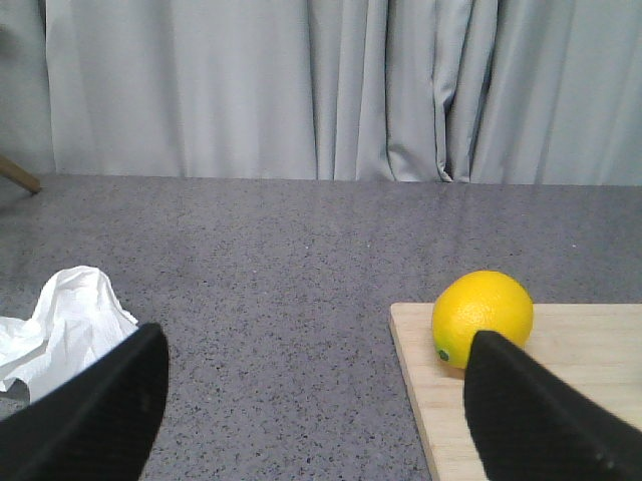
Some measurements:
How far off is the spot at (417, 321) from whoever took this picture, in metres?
About 0.427 metres.
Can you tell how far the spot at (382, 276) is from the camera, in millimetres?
It's about 520 millimetres away.
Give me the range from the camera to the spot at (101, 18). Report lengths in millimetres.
626 millimetres, roughly.
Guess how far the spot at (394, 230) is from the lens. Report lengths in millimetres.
The camera is 610 millimetres from the spot at (394, 230).
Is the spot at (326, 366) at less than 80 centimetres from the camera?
yes
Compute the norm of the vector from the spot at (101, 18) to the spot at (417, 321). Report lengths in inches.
roughly 21.0 inches
